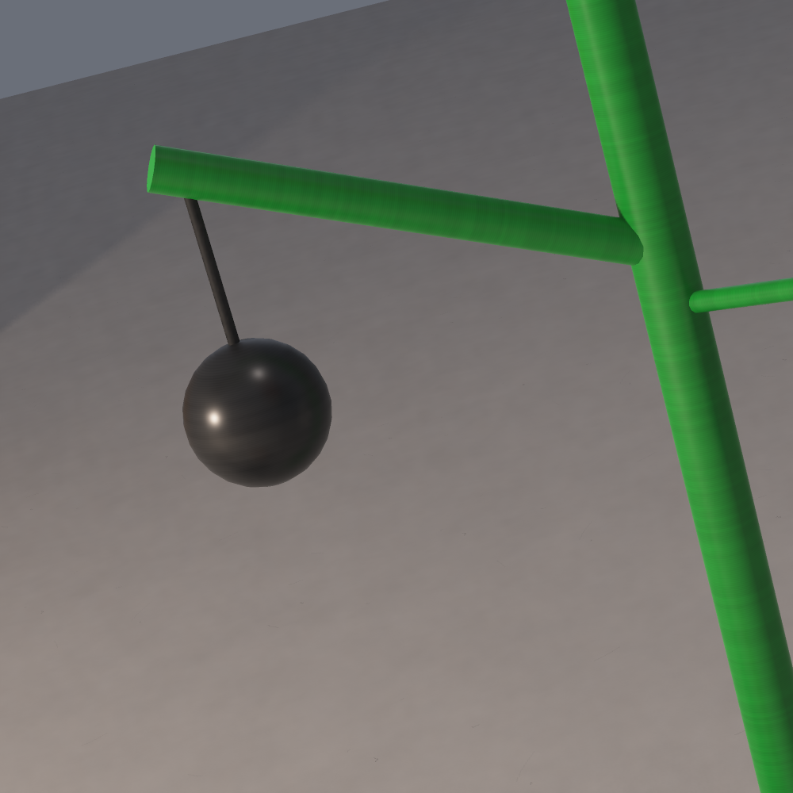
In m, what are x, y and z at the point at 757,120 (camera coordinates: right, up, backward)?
(0.415, 0.318, -2.439)

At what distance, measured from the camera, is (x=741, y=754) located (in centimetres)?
101.8

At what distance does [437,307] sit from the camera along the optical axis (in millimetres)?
2008

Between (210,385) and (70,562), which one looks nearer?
(210,385)

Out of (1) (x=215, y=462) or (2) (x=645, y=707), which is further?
(2) (x=645, y=707)

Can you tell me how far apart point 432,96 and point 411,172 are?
0.596m

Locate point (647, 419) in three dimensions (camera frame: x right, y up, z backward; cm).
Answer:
(18.1, -1.7, -152.8)

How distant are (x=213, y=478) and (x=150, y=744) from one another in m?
0.479

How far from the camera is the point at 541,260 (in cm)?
207.4

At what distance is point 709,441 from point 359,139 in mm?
2472

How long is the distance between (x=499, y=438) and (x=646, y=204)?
3.191ft

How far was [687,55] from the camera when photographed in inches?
118.29

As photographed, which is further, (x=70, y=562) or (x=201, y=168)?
(x=70, y=562)

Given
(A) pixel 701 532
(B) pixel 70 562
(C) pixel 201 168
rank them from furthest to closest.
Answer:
(B) pixel 70 562 > (A) pixel 701 532 > (C) pixel 201 168

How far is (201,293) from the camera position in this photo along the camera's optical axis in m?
2.357

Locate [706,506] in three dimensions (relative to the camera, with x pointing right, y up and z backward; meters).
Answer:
(0.093, -0.033, -0.639)

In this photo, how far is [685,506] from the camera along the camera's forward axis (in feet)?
4.418

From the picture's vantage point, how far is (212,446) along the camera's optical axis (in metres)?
0.593

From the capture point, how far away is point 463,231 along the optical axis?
60.5 centimetres

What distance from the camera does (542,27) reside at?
3699 mm

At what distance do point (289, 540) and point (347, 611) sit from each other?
16.6cm

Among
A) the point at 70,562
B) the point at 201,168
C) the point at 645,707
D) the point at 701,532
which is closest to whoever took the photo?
the point at 201,168
